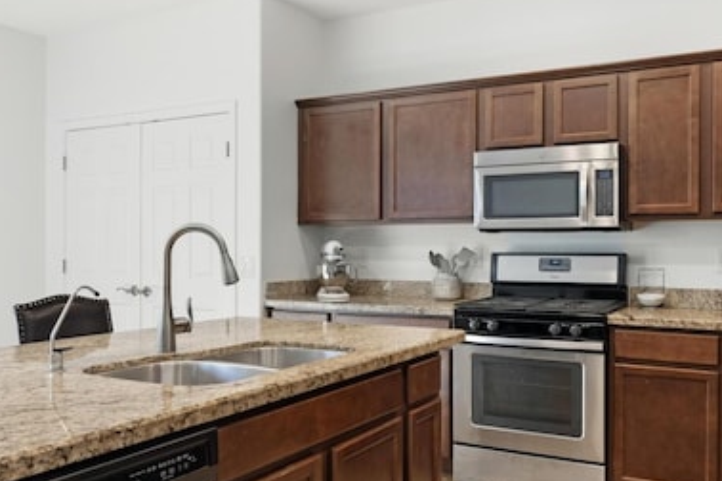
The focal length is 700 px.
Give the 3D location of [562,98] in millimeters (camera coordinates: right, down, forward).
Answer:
(1050, -738, 3612)

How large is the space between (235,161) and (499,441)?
2.24 meters

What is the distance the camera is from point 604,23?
3885 millimetres

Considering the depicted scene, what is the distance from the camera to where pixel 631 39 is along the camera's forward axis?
381 cm

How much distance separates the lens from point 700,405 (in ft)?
9.93

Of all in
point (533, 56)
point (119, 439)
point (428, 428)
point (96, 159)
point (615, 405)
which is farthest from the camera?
point (96, 159)

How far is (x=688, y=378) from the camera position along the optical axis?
304 centimetres

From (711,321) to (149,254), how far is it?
11.1 ft

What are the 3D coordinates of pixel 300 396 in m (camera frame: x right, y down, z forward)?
(-0.15, 0.39, 1.74)

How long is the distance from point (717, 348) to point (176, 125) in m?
3.37

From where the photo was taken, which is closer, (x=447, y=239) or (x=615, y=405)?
(x=615, y=405)

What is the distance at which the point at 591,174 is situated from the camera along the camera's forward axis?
3472mm

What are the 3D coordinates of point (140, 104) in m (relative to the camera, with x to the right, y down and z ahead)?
(-1.46, -0.90, 4.72)

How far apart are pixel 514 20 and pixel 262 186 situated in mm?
1789

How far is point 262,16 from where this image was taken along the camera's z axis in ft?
13.8

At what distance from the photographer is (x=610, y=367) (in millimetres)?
3216

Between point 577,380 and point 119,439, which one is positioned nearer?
point 119,439

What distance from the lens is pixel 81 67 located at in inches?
197

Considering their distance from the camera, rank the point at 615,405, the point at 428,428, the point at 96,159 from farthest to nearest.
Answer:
the point at 96,159 > the point at 615,405 > the point at 428,428

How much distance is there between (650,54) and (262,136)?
2230 millimetres

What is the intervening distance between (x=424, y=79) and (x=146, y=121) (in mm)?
1853

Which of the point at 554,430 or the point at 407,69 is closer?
the point at 554,430

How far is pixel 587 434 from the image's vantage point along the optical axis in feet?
10.6
